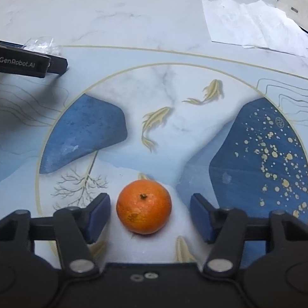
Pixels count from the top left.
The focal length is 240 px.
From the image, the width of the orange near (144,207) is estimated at 3.3 cm.
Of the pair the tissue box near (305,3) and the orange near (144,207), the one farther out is the tissue box.
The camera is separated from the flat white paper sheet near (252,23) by 31.9 cm.
